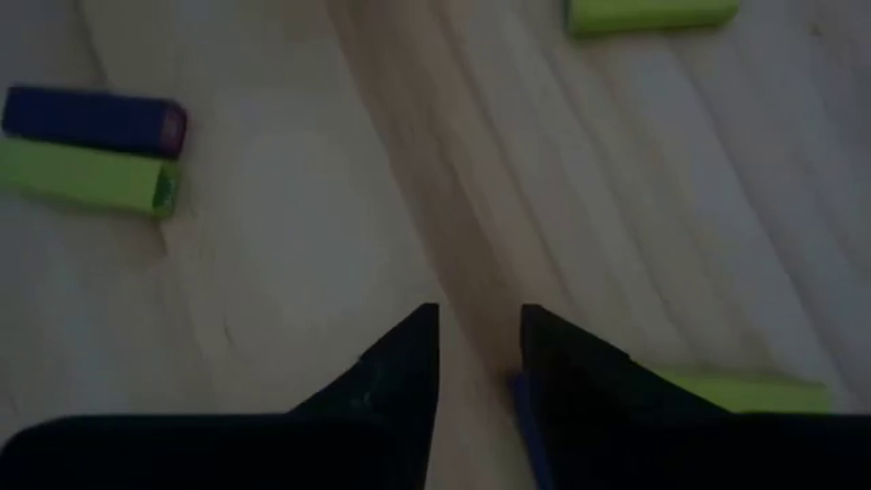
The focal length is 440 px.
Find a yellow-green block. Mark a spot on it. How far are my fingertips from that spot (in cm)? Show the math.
Where the fingertips would meet: at (482, 323), depth ≈ 10.9 cm
Yellow-green block: at (91, 177), depth ≈ 19.3 cm
Forward = object depth - fingertip depth = 19.3 - 10.9 = 8.4 cm
Right of the fingertips ≈ -16.3 cm
Down from the fingertips ≈ -5.0 cm
Total distance = √(forward² + right² + down²) = √(8.4² + (-16.3)² + (-5.0)²) = 19.0 cm
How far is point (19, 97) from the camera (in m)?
0.20
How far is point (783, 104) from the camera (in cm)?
20.2
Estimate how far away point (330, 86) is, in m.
0.21
